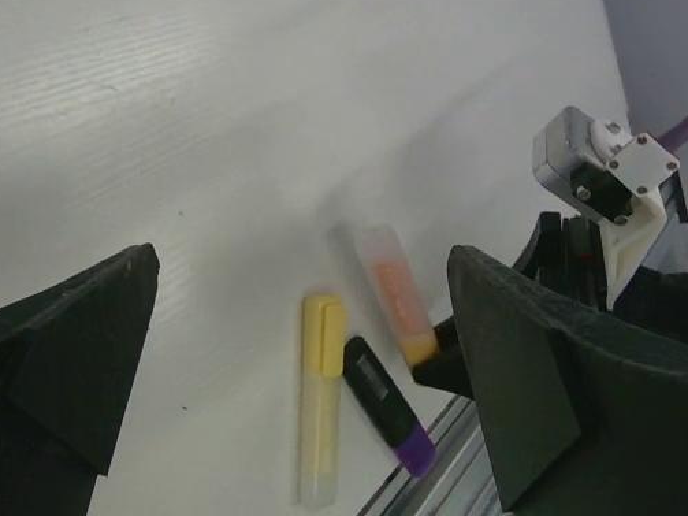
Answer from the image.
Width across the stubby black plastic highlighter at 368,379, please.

About 0.025 meters across.

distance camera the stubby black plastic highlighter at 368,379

Roughly 0.323 meters.

